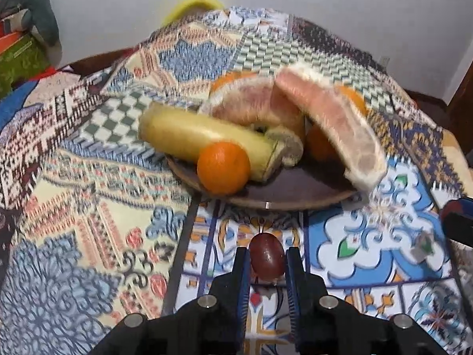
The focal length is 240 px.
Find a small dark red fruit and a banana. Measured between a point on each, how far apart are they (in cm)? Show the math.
Small dark red fruit: pixel (265, 248), depth ~ 12.6 cm
Banana: pixel (180, 133), depth ~ 16.0 cm
Difference across the image ~ 9.3 cm
Depth difference = 16.0 - 12.6 = 3.4 cm
Straight-line distance = sqrt(difference across the image**2 + depth difference**2) = sqrt(9.3**2 + 3.4**2) = 9.9 cm
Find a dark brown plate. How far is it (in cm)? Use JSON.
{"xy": [309, 185], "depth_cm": 19.1}
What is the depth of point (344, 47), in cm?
47.7
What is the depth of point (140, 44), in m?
0.447
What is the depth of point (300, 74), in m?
0.176
